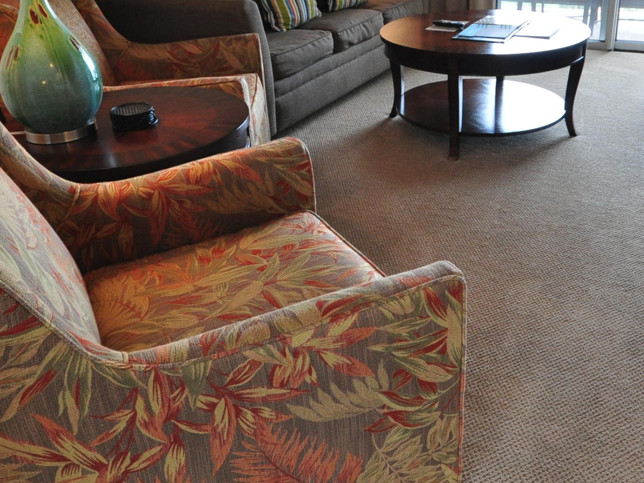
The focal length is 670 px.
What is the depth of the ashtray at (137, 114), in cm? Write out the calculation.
Opposite edges: (110, 119), (156, 113)
Actual size ≈ 11.8 cm
Apparent size = √((156 - 110)² + (119 - 113)²) = 46 px
Distance = focal length · actual size / apparent size = 670 · 11.8 / 46 = 171.9 cm
